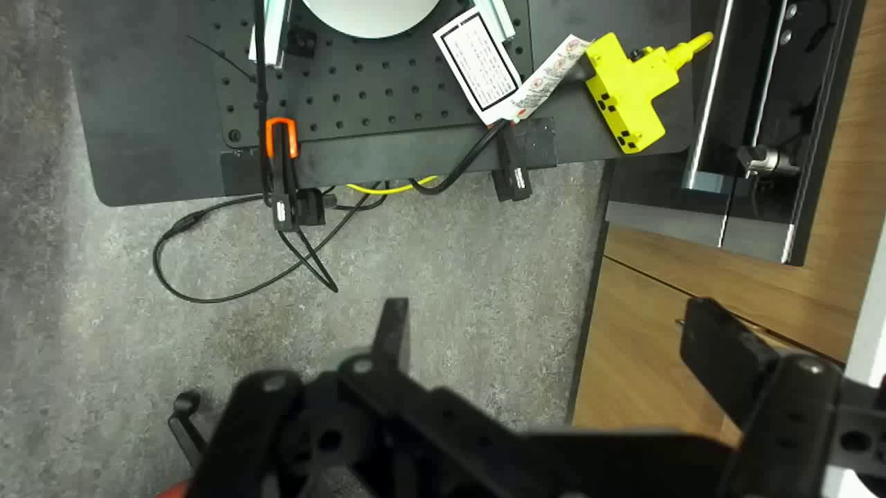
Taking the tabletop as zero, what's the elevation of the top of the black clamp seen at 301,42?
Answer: 28mm
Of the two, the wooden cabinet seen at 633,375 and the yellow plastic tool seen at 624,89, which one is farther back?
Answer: the wooden cabinet
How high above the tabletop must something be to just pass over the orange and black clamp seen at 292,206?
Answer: 34mm
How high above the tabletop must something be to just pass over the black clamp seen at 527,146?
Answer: 29mm
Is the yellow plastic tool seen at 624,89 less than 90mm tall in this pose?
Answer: yes
